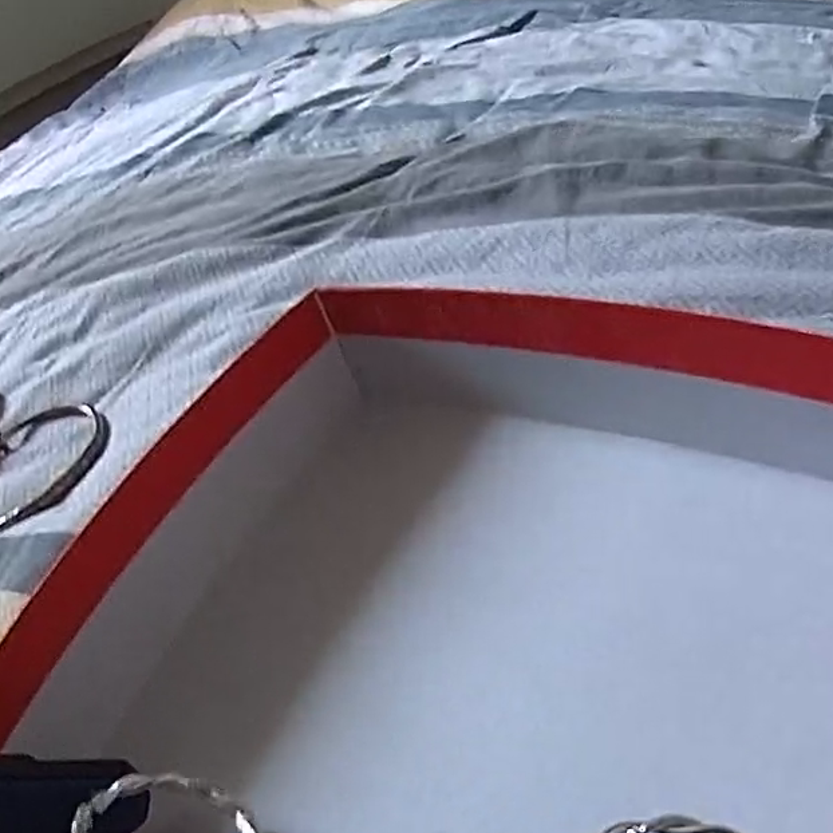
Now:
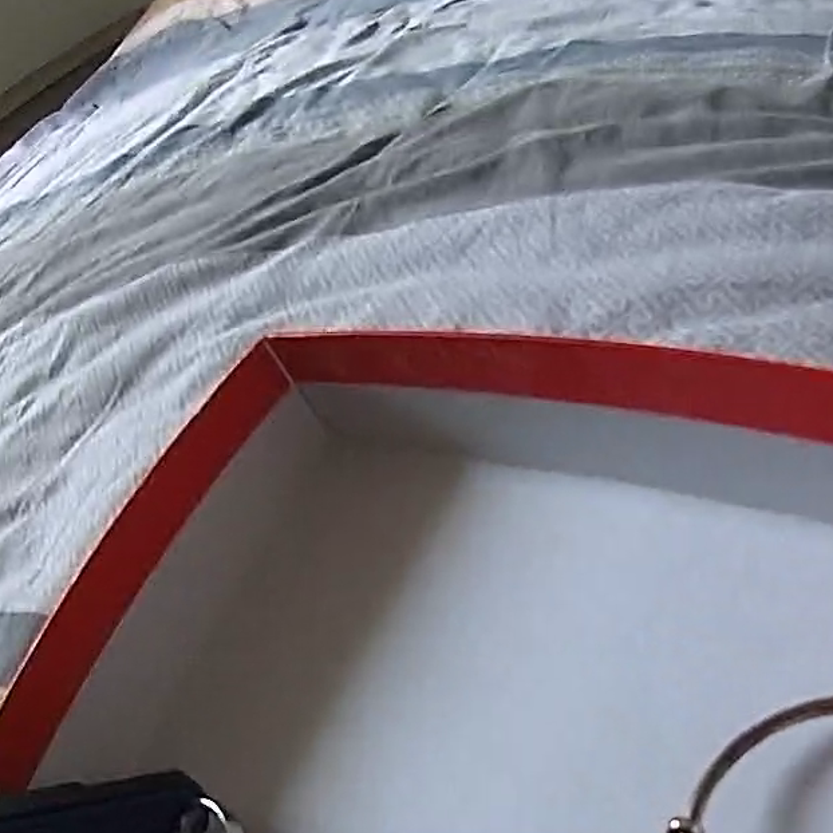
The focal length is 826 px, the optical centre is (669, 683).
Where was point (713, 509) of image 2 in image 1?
[710, 465]
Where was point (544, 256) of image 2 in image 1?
[558, 266]
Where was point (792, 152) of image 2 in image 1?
[779, 196]
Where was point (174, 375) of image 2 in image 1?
[204, 344]
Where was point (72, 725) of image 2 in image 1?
[110, 610]
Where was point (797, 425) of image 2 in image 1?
[788, 391]
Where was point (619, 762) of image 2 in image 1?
[627, 654]
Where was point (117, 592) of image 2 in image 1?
[168, 495]
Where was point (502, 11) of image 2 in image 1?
[510, 56]
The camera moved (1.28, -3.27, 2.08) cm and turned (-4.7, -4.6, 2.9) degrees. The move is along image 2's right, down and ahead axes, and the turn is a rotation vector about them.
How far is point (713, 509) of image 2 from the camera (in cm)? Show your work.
In image 1: (710, 465)
Lens distortion: small
Corrected for the turn = (710, 465) rotated by (4.7, 4.6, -2.9) degrees = (766, 385)
Shift in y = 385 - 509 = -124 px
Pixels from centre = 385 - 683 = -298 px
Depth = (focal length × move down - pixels from centre × move ahead) / shift = (826 × (-3.27) - (-298) × 2.08) / (-124) = (-2701.02 - (-619.84)) / (-124) = -2081.18 / (-124) = 16.8 cm
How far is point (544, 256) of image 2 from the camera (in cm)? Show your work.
In image 1: (558, 266)
Lens distortion: too large to triangulate
Estimated depth ≈ 22.8 cm
